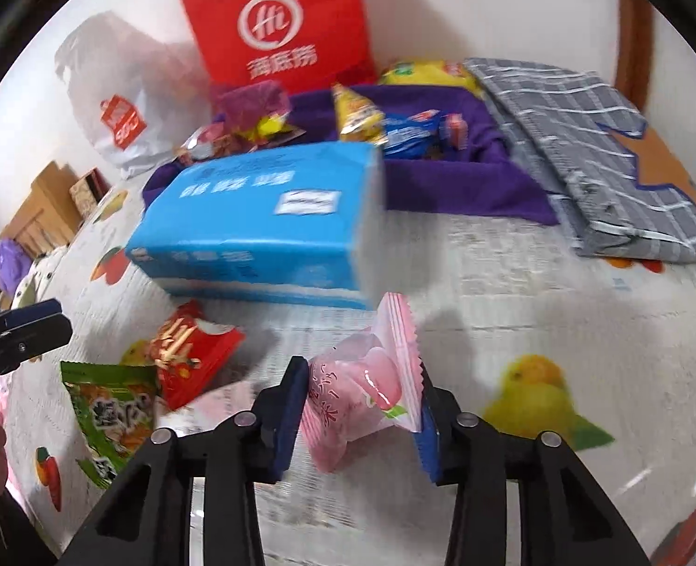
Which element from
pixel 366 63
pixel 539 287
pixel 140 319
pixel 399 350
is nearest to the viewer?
pixel 399 350

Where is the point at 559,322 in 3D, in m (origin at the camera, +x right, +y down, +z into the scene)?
(0.116, 0.021, 0.126)

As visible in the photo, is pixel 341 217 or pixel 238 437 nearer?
pixel 238 437

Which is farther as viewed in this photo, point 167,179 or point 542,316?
point 167,179

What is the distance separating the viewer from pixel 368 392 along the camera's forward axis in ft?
0.314

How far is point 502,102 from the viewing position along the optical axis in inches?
8.08

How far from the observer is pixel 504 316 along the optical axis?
0.136 metres

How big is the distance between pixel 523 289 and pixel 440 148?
0.131 metres

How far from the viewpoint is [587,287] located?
0.437ft

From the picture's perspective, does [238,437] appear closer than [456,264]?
Yes

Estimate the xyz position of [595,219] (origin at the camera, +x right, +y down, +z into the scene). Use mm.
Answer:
(145, -39, 119)

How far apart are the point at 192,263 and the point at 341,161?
96 millimetres

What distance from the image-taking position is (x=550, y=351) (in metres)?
0.118

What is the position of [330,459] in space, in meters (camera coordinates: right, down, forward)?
(-0.007, 0.071, 0.100)

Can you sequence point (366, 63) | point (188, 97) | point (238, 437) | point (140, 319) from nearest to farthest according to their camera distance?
point (238, 437), point (140, 319), point (366, 63), point (188, 97)

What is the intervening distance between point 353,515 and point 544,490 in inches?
3.13

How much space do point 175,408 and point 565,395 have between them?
19.2 centimetres

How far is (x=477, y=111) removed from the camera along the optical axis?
21.3 centimetres

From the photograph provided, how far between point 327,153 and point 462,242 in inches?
3.85

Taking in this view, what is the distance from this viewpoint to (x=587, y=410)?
0.095 m

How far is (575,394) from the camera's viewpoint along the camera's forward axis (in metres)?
0.102

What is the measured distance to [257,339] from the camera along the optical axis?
0.153 m
